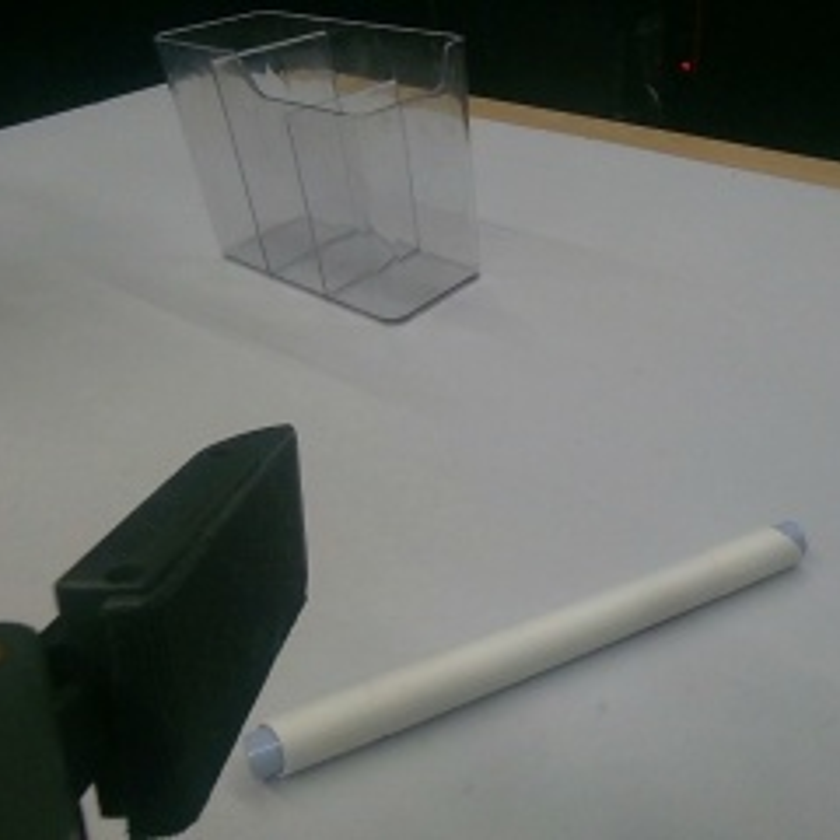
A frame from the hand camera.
**Question:** Let's figure out how wide the tube is. (in meters) Leave out the unit.
**Answer:** 0.013

**Question:** What's the range from the camera to the tube (meters)? Leave out the unit.
**Answer:** 0.178

**Question:** What's the overall length of the tube (meters)? Leave out the unit.
**Answer:** 0.143

